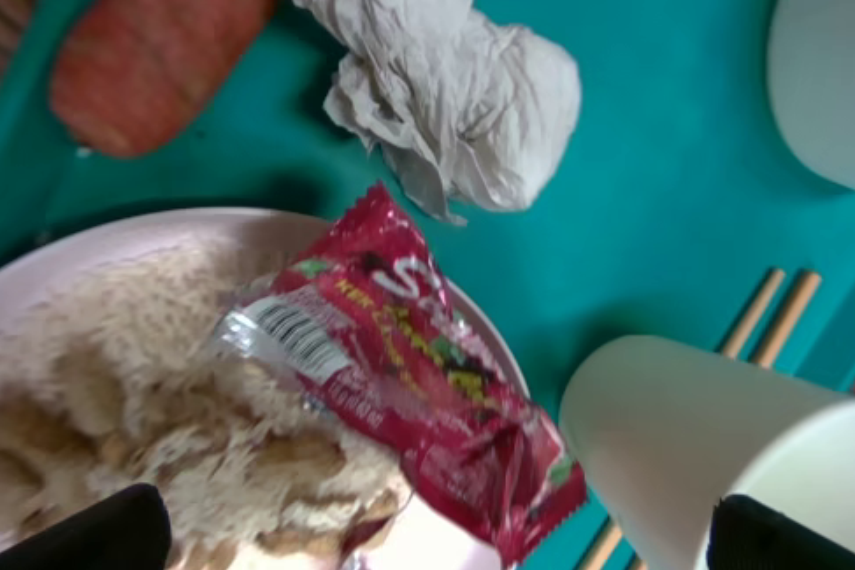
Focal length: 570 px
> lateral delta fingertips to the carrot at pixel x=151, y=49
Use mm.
Left 60 mm
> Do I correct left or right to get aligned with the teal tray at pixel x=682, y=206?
Right
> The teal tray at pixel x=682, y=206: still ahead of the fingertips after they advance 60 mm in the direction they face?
Yes
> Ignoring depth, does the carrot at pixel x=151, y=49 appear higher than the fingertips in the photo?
Yes
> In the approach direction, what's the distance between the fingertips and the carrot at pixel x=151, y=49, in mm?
59 mm
